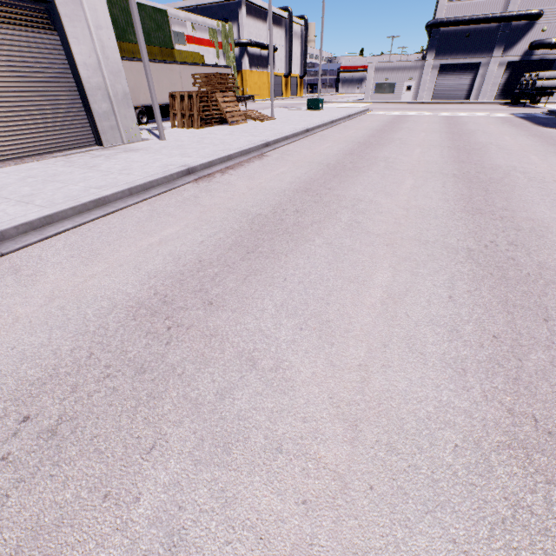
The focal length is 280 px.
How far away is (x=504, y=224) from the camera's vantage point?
5.14m

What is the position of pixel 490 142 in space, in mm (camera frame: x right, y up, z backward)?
(9616, 6155, -12586)

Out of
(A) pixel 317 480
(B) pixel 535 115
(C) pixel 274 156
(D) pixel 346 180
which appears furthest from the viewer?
(B) pixel 535 115

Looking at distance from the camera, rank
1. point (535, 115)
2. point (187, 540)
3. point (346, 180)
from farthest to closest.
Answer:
point (535, 115), point (346, 180), point (187, 540)

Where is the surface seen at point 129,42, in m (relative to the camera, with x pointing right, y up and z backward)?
(-12.07, 19.22, -22.66)

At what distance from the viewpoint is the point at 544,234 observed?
4766 millimetres

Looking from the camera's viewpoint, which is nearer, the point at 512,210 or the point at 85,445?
the point at 85,445

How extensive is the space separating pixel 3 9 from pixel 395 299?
14168 millimetres

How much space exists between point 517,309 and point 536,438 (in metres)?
1.66

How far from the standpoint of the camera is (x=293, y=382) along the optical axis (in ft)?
8.02

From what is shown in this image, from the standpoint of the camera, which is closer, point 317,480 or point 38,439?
point 317,480

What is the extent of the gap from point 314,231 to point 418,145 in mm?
10224

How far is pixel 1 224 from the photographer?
15.5ft

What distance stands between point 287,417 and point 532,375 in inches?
87.2

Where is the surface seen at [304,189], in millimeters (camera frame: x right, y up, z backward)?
(674, 2244, -7074)

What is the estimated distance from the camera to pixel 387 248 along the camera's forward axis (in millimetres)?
4438

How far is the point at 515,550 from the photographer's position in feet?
5.07

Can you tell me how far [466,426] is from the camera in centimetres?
211

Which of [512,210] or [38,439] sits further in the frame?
[512,210]

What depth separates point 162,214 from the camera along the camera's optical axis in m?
5.82

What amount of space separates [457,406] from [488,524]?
0.76 meters

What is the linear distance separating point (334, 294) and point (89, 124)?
44.3 ft

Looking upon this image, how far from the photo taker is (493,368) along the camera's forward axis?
8.32 feet
